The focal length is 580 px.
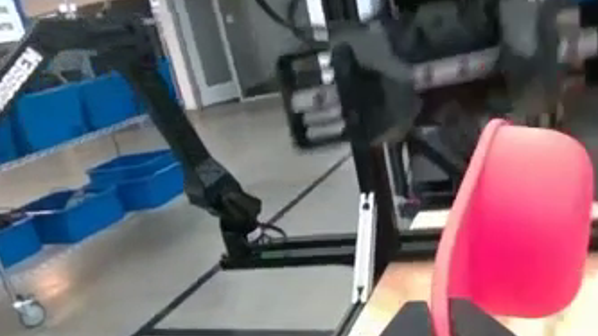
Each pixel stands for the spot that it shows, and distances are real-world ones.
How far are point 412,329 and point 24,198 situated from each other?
11.128 ft

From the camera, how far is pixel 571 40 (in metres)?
0.303

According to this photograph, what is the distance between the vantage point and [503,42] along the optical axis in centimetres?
28.9

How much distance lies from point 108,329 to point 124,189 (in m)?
1.100

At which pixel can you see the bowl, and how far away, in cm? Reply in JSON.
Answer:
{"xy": [521, 221], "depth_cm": 12.8}

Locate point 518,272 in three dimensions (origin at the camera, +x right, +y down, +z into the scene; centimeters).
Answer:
(5.1, 2.4, 12.9)

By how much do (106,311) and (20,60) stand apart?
2.150m

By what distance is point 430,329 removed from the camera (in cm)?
8.7

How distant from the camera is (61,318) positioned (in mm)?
2665

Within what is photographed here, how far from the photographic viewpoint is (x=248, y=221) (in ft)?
2.922

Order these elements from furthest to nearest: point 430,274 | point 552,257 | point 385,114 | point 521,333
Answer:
point 430,274, point 521,333, point 385,114, point 552,257

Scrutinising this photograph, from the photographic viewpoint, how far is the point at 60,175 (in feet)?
11.170

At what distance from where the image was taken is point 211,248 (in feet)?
10.222

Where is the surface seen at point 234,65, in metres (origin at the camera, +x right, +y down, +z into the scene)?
(-0.526, -0.855, 5.134)

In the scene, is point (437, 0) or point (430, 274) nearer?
point (437, 0)

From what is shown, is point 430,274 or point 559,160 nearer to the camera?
point 559,160

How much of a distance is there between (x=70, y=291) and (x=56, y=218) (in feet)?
1.318

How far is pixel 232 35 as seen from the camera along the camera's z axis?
5.071 metres
